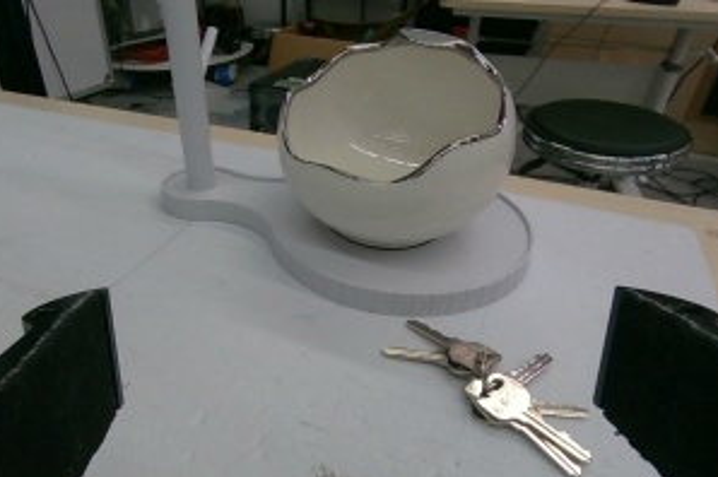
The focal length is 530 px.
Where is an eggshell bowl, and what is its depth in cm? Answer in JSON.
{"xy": [401, 138], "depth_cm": 34.6}
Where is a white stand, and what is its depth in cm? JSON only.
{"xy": [463, 273], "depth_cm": 29.7}
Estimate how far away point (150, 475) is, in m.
0.21
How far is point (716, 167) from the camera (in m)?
1.91
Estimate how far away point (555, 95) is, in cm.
207.7
